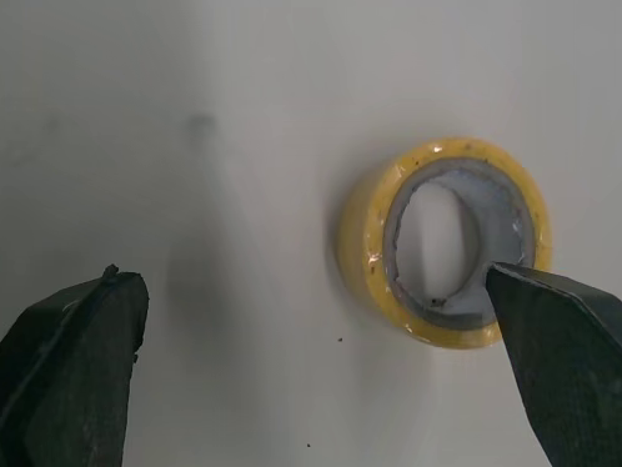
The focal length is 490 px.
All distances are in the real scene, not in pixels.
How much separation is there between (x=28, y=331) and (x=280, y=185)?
0.066 meters

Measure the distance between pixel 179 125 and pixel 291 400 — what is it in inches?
2.73

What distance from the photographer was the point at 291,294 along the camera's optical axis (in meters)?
0.117

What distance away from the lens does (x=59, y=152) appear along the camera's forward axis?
104 mm

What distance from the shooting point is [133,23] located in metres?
0.108

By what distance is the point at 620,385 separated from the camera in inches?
2.51

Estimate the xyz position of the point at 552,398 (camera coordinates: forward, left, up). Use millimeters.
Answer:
(78, -37, -26)

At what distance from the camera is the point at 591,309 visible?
2.78 inches

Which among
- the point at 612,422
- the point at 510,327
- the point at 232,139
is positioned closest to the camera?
the point at 612,422

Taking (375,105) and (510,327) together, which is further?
(375,105)

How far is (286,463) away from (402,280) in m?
0.052

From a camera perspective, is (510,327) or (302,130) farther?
(302,130)

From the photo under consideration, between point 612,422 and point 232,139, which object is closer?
point 612,422

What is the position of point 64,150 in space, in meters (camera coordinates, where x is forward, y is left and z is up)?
(0.104, 0.054, 0.018)

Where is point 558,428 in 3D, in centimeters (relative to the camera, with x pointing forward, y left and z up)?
(7.7, -3.8, -3.0)

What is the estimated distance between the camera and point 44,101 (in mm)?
103

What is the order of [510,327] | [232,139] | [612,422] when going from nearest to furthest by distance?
1. [612,422]
2. [510,327]
3. [232,139]

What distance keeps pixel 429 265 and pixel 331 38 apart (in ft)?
0.201

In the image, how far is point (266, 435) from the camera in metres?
0.114

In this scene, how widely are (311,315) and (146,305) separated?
0.127 ft

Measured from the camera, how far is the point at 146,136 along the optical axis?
0.109 metres

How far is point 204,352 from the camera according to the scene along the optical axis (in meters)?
0.111
